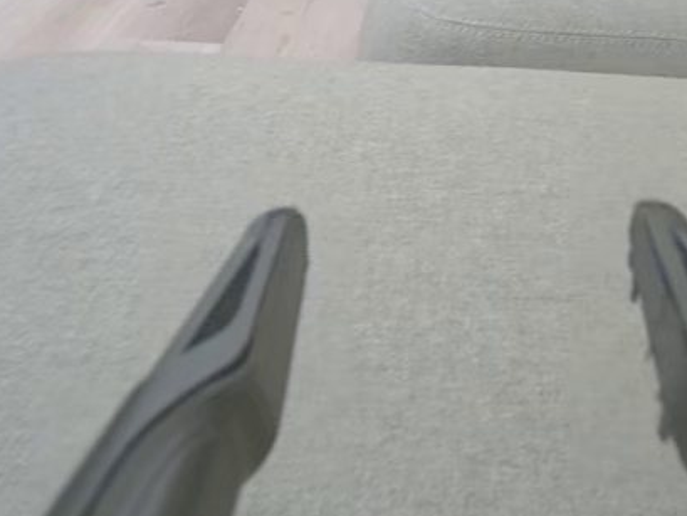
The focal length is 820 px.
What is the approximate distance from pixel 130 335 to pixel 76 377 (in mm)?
21

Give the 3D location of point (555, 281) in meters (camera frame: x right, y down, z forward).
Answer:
(0.075, 0.008, 0.287)

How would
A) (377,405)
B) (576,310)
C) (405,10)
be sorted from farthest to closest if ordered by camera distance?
(405,10)
(576,310)
(377,405)

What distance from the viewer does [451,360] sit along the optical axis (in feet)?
0.859

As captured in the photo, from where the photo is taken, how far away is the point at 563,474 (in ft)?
0.750

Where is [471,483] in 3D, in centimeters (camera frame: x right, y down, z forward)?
(3.5, 6.1, 22.9)

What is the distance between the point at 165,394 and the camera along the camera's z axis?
80 millimetres

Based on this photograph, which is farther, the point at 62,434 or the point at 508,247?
the point at 508,247

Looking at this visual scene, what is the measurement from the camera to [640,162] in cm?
34.6

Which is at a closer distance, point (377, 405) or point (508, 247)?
point (377, 405)

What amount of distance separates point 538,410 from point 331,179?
141 millimetres

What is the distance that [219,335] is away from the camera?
0.282 feet

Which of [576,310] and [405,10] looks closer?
[576,310]

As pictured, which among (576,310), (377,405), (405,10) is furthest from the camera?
(405,10)

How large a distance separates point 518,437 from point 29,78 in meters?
0.335

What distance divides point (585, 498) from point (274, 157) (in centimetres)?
20.2

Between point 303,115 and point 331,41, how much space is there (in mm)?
958

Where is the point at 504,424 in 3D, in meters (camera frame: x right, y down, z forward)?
(0.048, 0.048, 0.243)

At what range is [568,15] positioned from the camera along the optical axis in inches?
22.70

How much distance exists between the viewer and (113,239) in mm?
323

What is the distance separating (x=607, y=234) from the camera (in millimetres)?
304

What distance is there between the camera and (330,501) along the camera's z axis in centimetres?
22.9

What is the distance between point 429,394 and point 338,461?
0.035m
